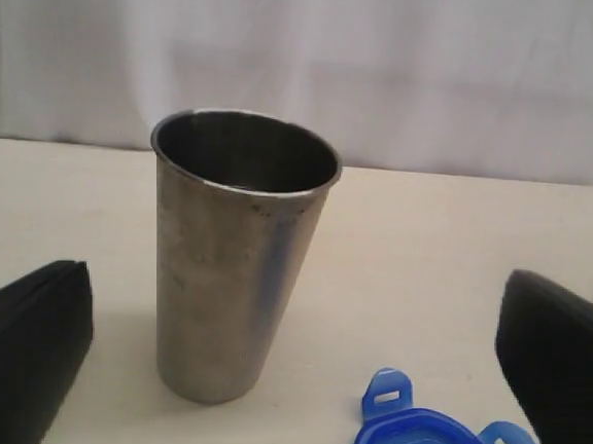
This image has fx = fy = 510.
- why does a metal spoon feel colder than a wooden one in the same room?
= metal conducts heat away from your hand faster than wood does.
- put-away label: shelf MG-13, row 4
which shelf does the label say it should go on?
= shelf MG-13
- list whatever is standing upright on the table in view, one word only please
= cup
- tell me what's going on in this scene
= a shiny metal cup is standing on a light tabletop, with a blue plastic piece partly cut off at the bottom of the frame. dark gripper fingers show at the left and right edges. there's a whitish, fabric-like backdrop behind the table.
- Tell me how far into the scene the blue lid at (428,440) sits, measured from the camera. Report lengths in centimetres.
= 28.7
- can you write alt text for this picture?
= a tall metal cup stands on a pale table near a blue plastic object with tabs.
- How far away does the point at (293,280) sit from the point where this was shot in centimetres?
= 25.6
